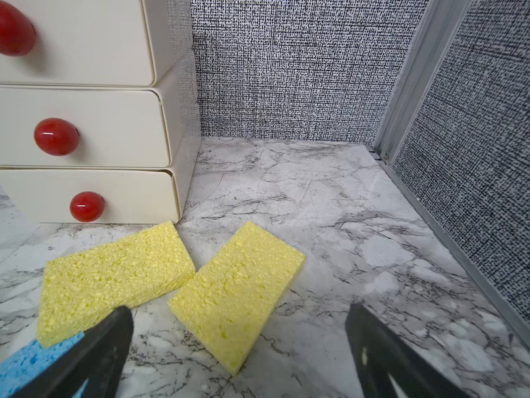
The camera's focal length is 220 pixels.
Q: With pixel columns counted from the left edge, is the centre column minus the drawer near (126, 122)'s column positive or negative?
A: positive
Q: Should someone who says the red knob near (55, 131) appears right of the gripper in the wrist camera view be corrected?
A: yes
